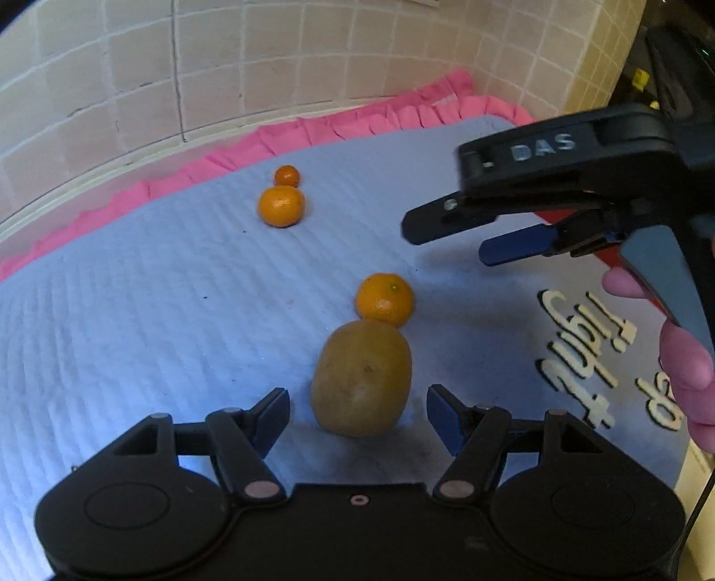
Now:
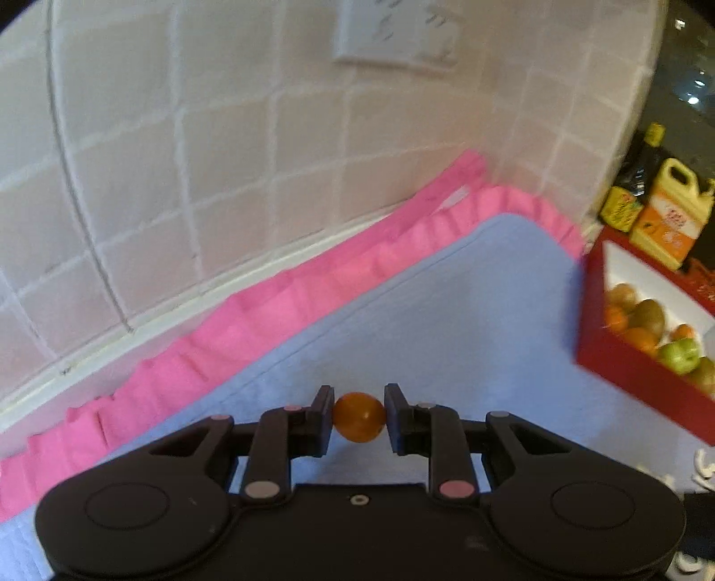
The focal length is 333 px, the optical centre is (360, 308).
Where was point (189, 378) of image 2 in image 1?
[221, 165]
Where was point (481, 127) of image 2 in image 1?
[472, 53]
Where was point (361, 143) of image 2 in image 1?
[364, 44]
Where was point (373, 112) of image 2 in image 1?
[373, 24]
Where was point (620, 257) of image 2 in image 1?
hidden
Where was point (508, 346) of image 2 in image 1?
hidden
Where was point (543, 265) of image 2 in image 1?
hidden
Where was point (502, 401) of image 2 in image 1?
hidden
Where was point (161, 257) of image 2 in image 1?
[218, 91]
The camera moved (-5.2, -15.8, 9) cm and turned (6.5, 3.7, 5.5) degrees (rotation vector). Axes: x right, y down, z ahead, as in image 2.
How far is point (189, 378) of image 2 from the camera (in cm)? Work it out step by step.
In image 1: (221, 165)
Lens distortion: too large to triangulate
Depth ≈ 23.0 cm
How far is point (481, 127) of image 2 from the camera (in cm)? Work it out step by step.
In image 1: (472, 53)
Lens distortion: too large to triangulate
Depth ≈ 42.4 cm
